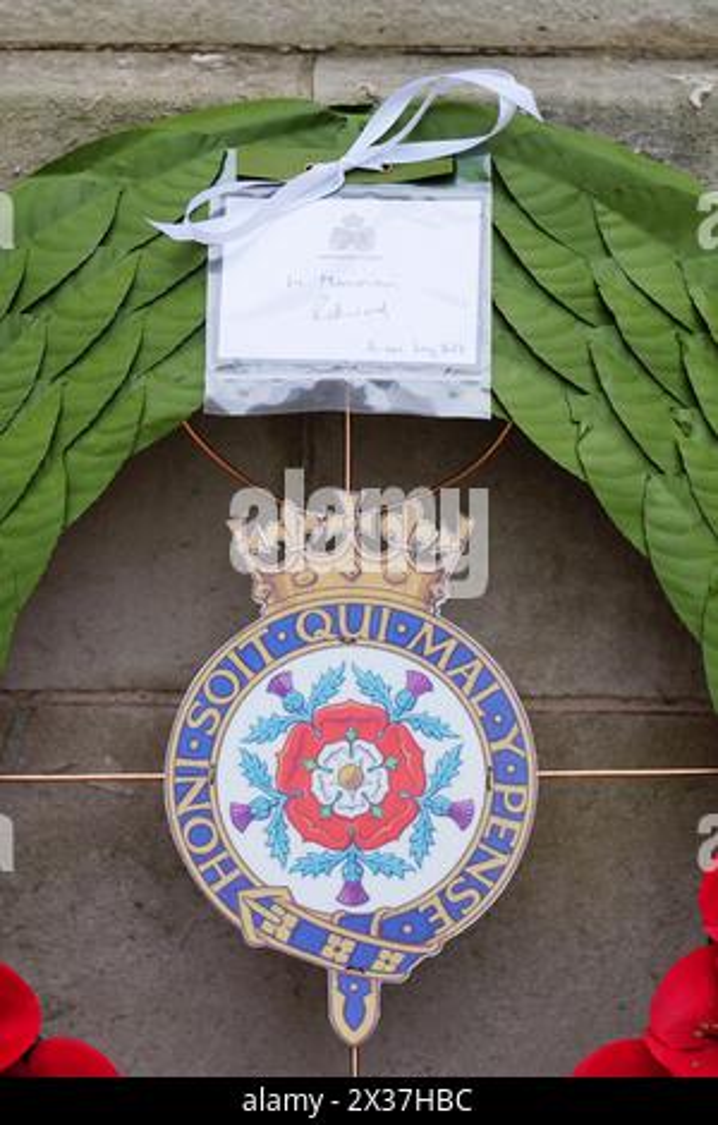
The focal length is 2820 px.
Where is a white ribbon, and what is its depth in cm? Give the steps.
Pixel: (355, 156)
Edge pixels: (173, 238), (518, 84)
Apparent span = sqrt((518 - 173)**2 + (238 - 84)**2) = 378 px
True span ~ 16.3 cm
Distance = focal length * true span / apparent span = 2820 * 16.3 / 378 = 121.6 cm
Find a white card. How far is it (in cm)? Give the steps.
Pixel: (355, 286)
Edge pixels: (221, 298), (479, 271)
Apparent span = sqrt((479 - 221)**2 + (298 - 271)**2) = 259 px
True span ~ 11.2 cm
Distance = focal length * true span / apparent span = 2820 * 11.2 / 259 = 121.9 cm
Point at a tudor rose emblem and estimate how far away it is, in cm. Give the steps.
Pixel: (353, 771)
Edge pixels: (348, 499), (362, 1040)
Apparent span = sqrt((362 - 348)**2 + (1040 - 499)**2) = 541 px
True span ~ 23.0 cm
Distance = focal length * true span / apparent span = 2820 * 23.0 / 541 = 119.9 cm
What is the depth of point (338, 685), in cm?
120.5
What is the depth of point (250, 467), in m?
1.267
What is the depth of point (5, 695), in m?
1.258
